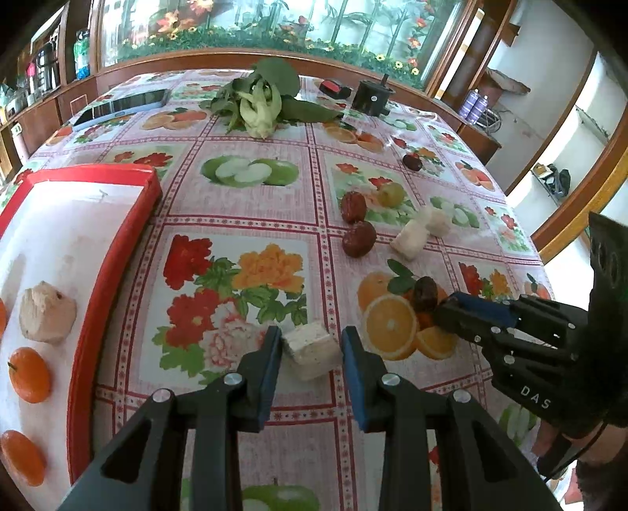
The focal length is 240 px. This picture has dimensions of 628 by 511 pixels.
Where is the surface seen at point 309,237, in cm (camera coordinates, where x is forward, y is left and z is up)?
(17.0, 0.1, 2.4)

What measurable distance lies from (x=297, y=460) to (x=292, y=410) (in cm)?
2.9

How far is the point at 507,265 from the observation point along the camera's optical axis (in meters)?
0.23

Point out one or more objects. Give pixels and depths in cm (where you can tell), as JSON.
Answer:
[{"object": "bok choy", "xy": [259, 102], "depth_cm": 20.7}, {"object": "pale white fruit chunk", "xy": [312, 352], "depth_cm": 10.3}, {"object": "phone", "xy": [122, 106]}, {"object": "red tray", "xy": [118, 252], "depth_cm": 9.9}, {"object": "flowered tablecloth", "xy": [236, 204], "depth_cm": 16.9}]

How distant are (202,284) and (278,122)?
0.754 feet

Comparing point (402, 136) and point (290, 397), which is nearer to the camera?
point (290, 397)

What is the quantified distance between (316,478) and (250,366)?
0.07 m

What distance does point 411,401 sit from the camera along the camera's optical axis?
65mm

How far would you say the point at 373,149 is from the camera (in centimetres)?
27.5

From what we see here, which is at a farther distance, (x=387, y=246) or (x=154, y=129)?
(x=154, y=129)

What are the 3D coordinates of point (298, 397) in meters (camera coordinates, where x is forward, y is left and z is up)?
(0.113, 0.006, -0.066)

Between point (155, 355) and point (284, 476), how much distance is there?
0.09m

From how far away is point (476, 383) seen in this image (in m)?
0.14

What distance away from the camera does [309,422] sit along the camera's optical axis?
107mm

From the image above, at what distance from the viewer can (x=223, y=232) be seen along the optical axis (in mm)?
154

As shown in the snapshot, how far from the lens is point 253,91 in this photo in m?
0.22

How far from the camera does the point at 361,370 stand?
0.274 ft

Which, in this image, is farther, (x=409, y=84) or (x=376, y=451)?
(x=409, y=84)
